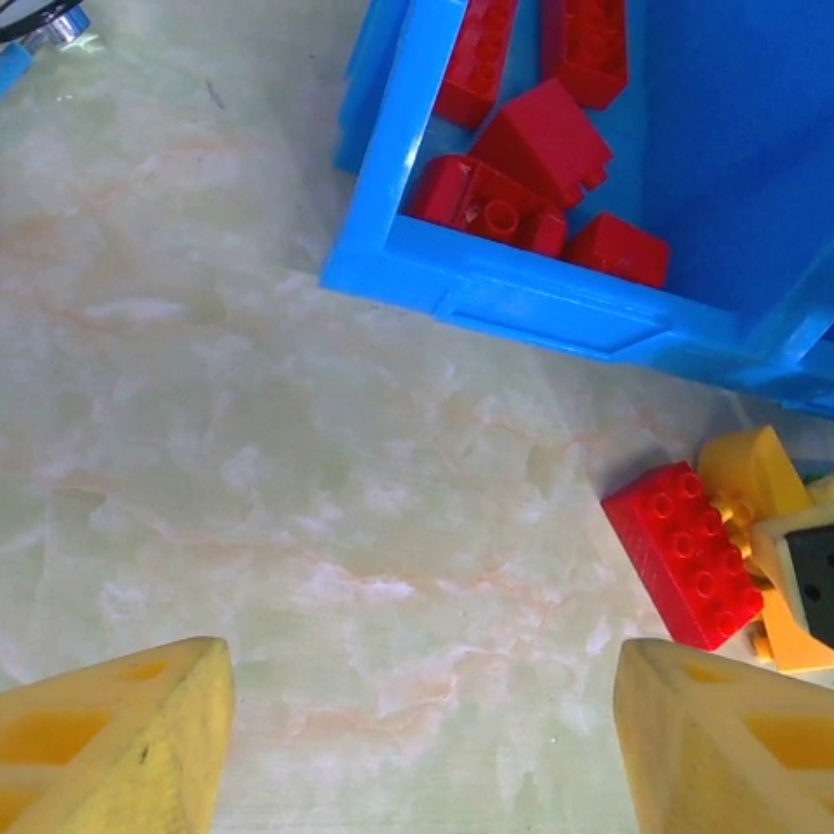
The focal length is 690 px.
Prompt: If you rotated this photo by 180 degrees, would the red two-by-four plastic brick at (463, 195) be the lower of the two, compared with the red lego at (671, 534)?
[A] yes
[B] no
Response: A

Prompt: Suppose the red lego at (671, 534) is slid to the right in the camera's view while the gripper stays still. Relative to the gripper, is the red lego at (671, 534) moving toward it or away from it?
[A] toward it
[B] away from it
Response: B

Prompt: If the red lego at (671, 534) were knocked straight sideways toward the farther of the photo's left and right edges, which edge would it head for, left or right?
[A] right
[B] left
Response: B

